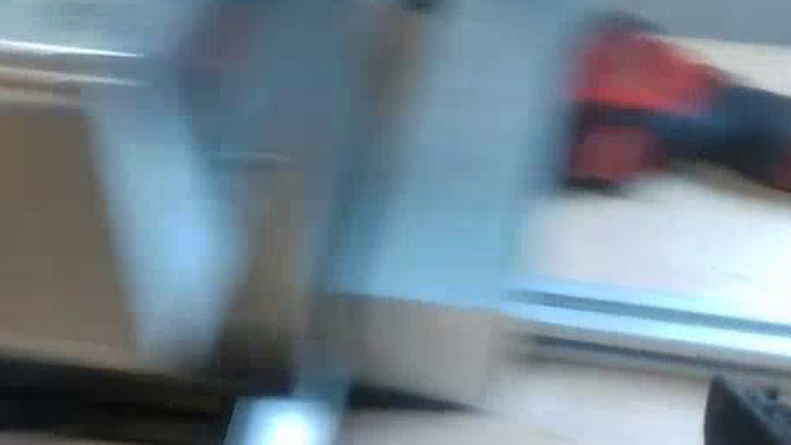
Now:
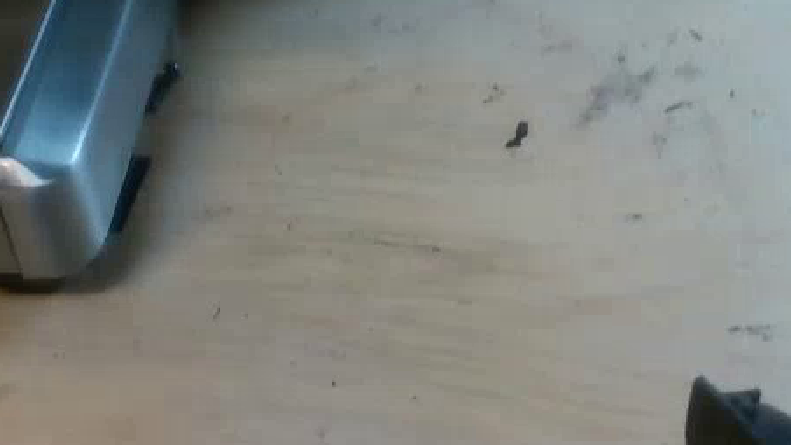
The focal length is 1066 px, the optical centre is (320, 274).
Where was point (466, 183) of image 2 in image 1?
out of view
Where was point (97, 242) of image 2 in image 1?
out of view
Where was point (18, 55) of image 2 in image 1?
out of view
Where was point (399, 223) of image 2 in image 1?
out of view
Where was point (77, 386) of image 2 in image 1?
out of view
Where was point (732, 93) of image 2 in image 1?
out of view
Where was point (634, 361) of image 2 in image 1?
out of view
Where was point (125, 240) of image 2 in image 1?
out of view
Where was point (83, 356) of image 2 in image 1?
out of view
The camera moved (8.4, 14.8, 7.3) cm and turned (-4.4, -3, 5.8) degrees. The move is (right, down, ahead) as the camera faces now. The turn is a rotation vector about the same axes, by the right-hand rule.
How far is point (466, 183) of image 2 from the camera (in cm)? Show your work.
Match in image 1: out of view, so can't triangulate
Depth ≈ 37.6 cm
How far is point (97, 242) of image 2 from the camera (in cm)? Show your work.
Match in image 1: out of view, so can't triangulate
Depth ≈ 35.5 cm
